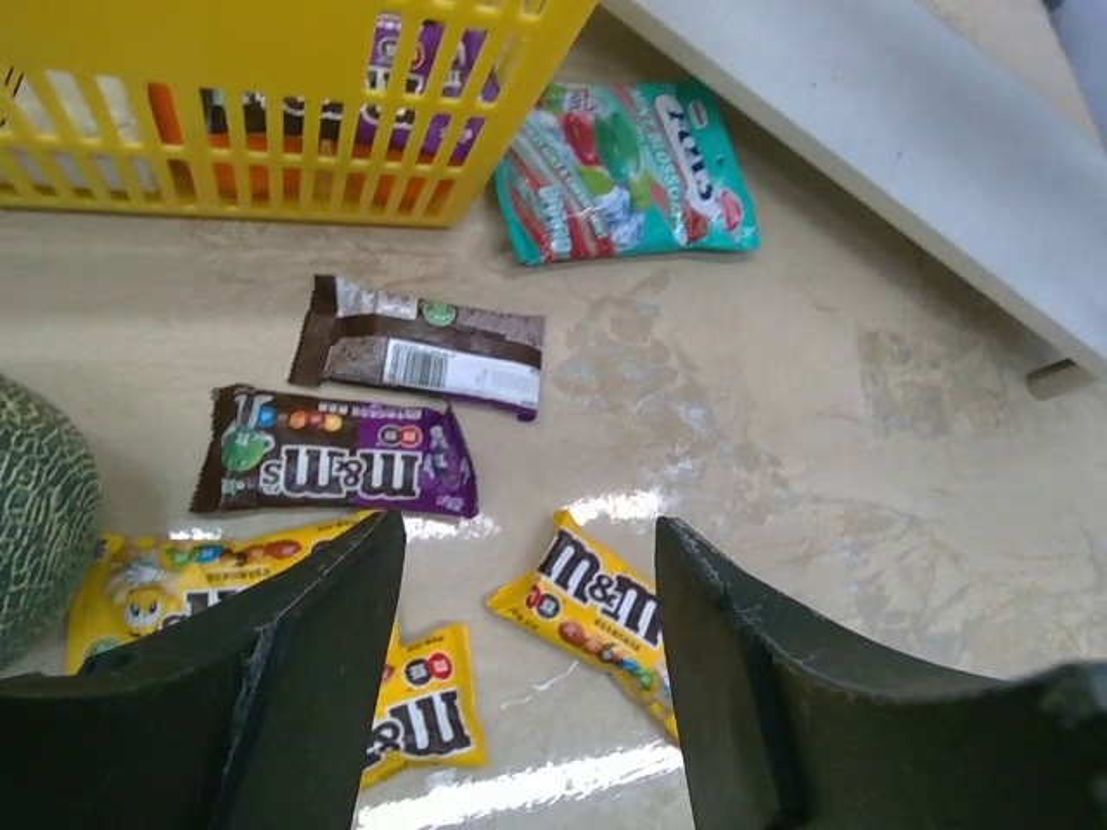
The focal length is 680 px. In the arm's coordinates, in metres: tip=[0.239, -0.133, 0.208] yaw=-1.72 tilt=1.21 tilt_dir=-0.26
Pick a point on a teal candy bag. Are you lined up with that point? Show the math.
Teal candy bag: pixel (613, 172)
Where the gripper would land if it went straight down: (422, 605)
Offset right in the picture ≈ 0.091 m
Offset up in the picture ≈ 0.252 m
Picture right, in the arm's axes = (cos(yaw), sin(yaw)) = (cos(-1.72), sin(-1.72)) = (-0.149, -0.989)
Picture up, in the arm's axes = (-sin(yaw), cos(yaw)) = (0.989, -0.149)
Move = offset right · picture right + offset up · picture up = 0.091 · (-0.149, -0.989) + 0.252 · (0.989, -0.149) = (0.236, -0.128) m
New position = tip + move = (0.239, -0.133) + (0.236, -0.128) = (0.475, -0.261) m
Distance to move = √(0.236² + (-0.128)²) = 0.268 m
Lined up (within 0.02 m)? 0.268 ≥ 0.02, so no
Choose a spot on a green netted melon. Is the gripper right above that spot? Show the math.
Green netted melon: pixel (47, 467)
Where the gripper would land if it went straight down: (422, 605)
Offset right in the picture ≈ -0.133 m
Offset up in the picture ≈ 0.032 m
Picture right, in the arm's axes = (cos(yaw), sin(yaw)) = (cos(-1.72), sin(-1.72)) = (-0.149, -0.989)
Picture up, in the arm's axes = (-sin(yaw), cos(yaw)) = (0.989, -0.149)
Move = offset right · picture right + offset up · picture up = -0.133 · (-0.149, -0.989) + 0.032 · (0.989, -0.149) = (0.051, 0.127) m
New position = tip + move = (0.239, -0.133) + (0.051, 0.127) = (0.290, -0.006) m
Distance to move = √(0.051² + 0.127²) = 0.137 m
Lined up (within 0.02 m)? 0.137 ≥ 0.02, so no
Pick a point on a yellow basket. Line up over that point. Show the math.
Yellow basket: pixel (116, 85)
Where the gripper would land if it went straight down: (422, 605)
Offset right in the picture ≈ -0.141 m
Offset up in the picture ≈ 0.179 m
Picture right, in the arm's axes = (cos(yaw), sin(yaw)) = (cos(-1.72), sin(-1.72)) = (-0.149, -0.989)
Picture up, in the arm's axes = (-sin(yaw), cos(yaw)) = (0.989, -0.149)
Move = offset right · picture right + offset up · picture up = -0.141 · (-0.149, -0.989) + 0.179 · (0.989, -0.149) = (0.198, 0.113) m
New position = tip + move = (0.239, -0.133) + (0.198, 0.113) = (0.437, -0.020) m
Distance to move = √(0.198² + 0.113²) = 0.228 m
Lined up before moving (within 0.02 m)? 0.228 ≥ 0.02, so no
